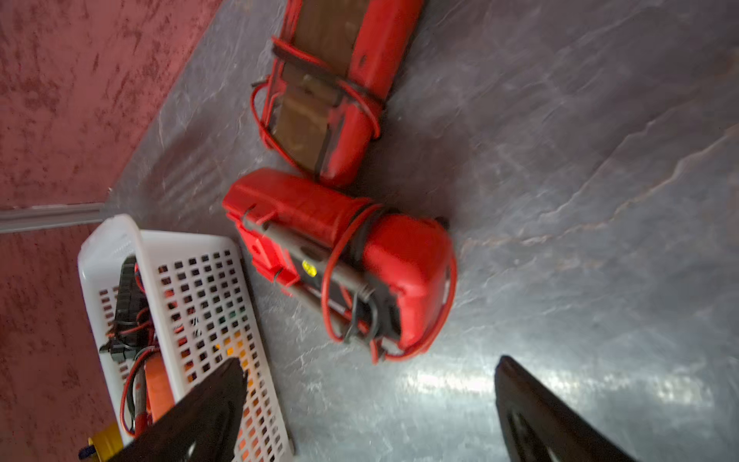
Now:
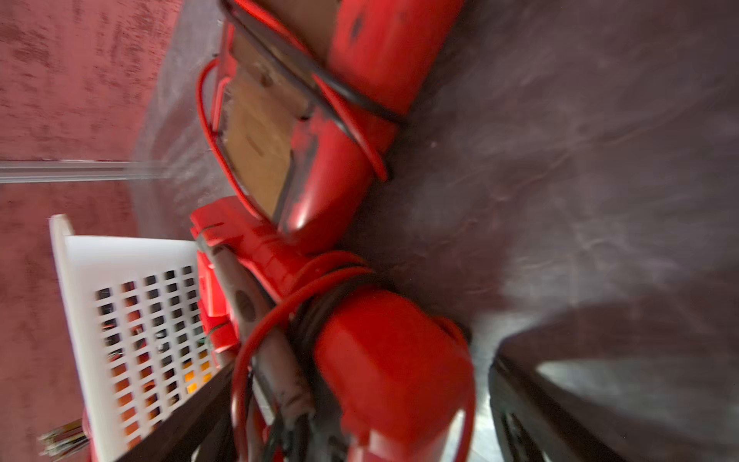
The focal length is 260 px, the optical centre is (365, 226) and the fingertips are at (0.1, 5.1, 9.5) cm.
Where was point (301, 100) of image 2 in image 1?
[332, 97]
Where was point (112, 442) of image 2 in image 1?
[183, 385]
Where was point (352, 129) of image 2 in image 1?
[364, 106]
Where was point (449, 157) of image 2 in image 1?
[408, 123]
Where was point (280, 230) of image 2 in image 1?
[322, 175]
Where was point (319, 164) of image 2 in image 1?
[346, 130]
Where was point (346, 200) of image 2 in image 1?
[359, 151]
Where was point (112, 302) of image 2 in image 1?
[169, 275]
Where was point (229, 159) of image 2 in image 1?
[279, 143]
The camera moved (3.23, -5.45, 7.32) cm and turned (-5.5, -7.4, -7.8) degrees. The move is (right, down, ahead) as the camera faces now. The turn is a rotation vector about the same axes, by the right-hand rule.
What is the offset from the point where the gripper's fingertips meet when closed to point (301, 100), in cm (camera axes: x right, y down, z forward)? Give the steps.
Match in image 1: (332, 97)
Lens distortion: small
Corrected for the turn = (332, 97) rotated by (5.5, 7.4, 7.8) degrees = (385, 64)
Shift in x = 385 − 301 = 84 px
Pixels from centre = 385 − 365 = 20 px
Depth = (focal length × move right − pixels from centre × move ahead) / shift = (260 × 3.23 − 20 × 7.32) / 84 = (839.8 − 146.4) / 84 = 693.4 / 84 = 8.3 cm
Right of the camera ≈ -2.0 cm
Down from the camera ≈ -3.7 cm
From the fingertips = (right, down, depth) − fingertips = (-2.0, -3.7, 8.3) − (0.1, 5.1, 9.5) = (-2.1, -8.8, -1.2) cm
Would closing now pinch that exact spot? no
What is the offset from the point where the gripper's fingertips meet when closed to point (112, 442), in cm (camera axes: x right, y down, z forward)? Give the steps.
Match in image 1: (183, 385)
Lens distortion: small
Corrected for the turn = (183, 385) rotated by (5.5, 7.4, 7.8) degrees = (220, 322)
Shift in y = 322 − 442 = -120 px
Pixels from centre = 322 − 226 = 96 px
Depth = (focal length × move down − pixels from centre × move ahead) / shift = (260 × (-5.45) − 96 × 7.32) / (-120) = (-1417 − 702.72) / (-120) = -2119.72 / (-120) = 17.7 cm
Right of the camera ≈ -17.3 cm
Down from the camera ≈ 13.8 cm
From the fingertips = (right, down, depth) − fingertips = (-17.3, 13.8, 17.7) − (0.1, 5.1, 9.5) = (-17.4, 8.7, 8.2) cm
Would closing now pinch that exact spot? no
